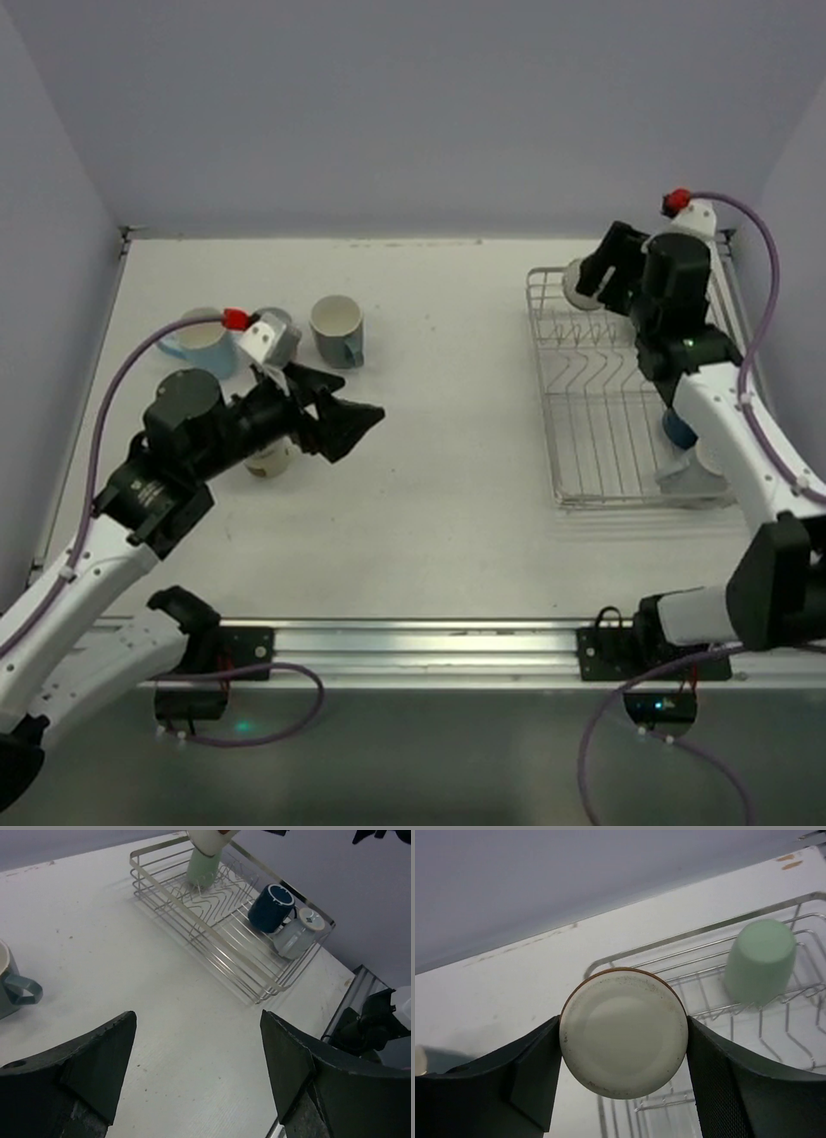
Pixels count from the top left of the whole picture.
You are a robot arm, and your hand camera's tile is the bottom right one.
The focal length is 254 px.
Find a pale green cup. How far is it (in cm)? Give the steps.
Position in the image: (759, 961)
Edges: (728, 954), (792, 970)
Size in pixels = sqrt((792 - 728)**2 + (970 - 954)**2) = 66 px
Actual size ~ 7.1 cm
Depth = focal length * actual size / size in pixels = 254 * 7.1 / 66 = 27.3 cm
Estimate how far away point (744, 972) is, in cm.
27.9
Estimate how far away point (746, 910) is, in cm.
41.3
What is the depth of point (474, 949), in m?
0.581
